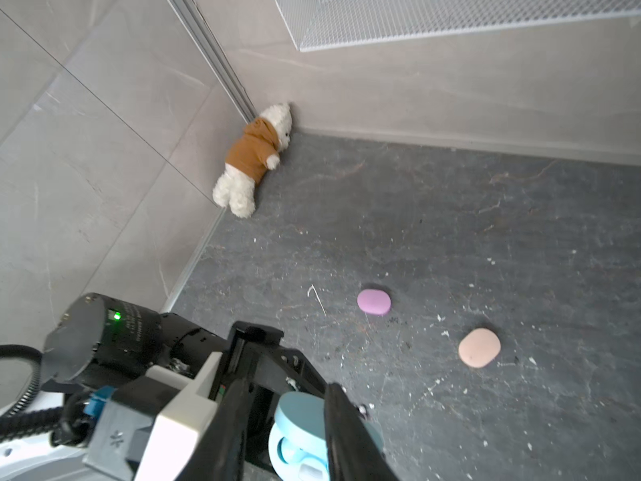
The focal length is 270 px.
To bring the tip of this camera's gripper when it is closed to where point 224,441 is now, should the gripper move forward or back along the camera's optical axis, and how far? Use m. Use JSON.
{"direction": "back", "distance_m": 0.026}

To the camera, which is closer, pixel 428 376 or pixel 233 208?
pixel 428 376

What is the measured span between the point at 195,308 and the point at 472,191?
0.667m

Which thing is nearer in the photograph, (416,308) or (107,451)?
(107,451)

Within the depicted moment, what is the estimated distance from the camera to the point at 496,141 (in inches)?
23.02

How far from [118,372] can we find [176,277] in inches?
25.98

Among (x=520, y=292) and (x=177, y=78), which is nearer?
(x=520, y=292)

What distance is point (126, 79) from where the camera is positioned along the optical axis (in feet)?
1.738

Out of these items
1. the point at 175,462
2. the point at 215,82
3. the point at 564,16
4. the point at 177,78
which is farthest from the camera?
the point at 215,82

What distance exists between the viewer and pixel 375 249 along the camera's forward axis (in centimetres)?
57.3

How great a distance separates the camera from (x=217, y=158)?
78.1 cm

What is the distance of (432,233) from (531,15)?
31.7 centimetres

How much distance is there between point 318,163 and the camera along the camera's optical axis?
712 millimetres

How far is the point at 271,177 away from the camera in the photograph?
74.7 cm

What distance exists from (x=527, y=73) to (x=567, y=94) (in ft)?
0.226

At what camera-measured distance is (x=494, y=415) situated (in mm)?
422

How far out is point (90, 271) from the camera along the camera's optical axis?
1.840 ft

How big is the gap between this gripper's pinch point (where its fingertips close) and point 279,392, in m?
0.093

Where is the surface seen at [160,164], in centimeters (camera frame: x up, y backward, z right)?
(17.8, -63.7, -40.7)

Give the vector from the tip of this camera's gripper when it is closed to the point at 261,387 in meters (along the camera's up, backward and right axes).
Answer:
(-0.045, -0.090, -0.031)

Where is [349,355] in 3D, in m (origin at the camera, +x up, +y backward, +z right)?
(-0.198, -0.507, 0.050)

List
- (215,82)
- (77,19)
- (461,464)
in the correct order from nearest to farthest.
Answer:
(461,464) < (77,19) < (215,82)

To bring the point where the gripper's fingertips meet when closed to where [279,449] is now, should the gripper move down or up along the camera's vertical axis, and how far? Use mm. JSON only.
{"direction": "down", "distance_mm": 53}

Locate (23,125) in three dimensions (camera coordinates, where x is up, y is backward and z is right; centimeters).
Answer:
(18.9, -41.0, -52.0)

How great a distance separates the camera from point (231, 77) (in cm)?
73.0

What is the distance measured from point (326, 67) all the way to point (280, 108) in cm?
18.0

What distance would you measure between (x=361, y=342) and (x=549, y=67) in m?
0.496
